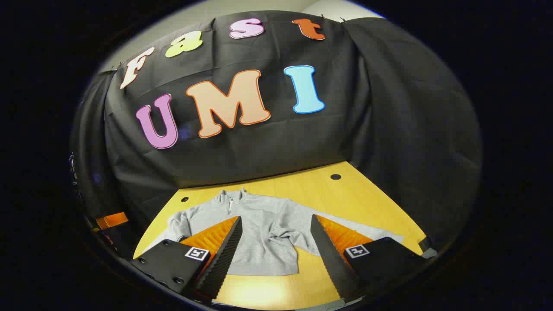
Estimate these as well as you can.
Which one is more distant from the lens: the point at x=254, y=218 or the point at x=192, y=188? The point at x=192, y=188
Which one is more distant from the lens: the point at x=335, y=126 or the point at x=268, y=88? The point at x=335, y=126
Which one is more distant from the lens: the point at x=337, y=201 or the point at x=283, y=156? The point at x=283, y=156
How far off is the point at x=199, y=210 from whoever took this picture? Answer in mm. Approximately 537 mm
Between the point at x=254, y=218 and the point at x=199, y=210, how far is it? Answer in mm. Approximately 283 mm
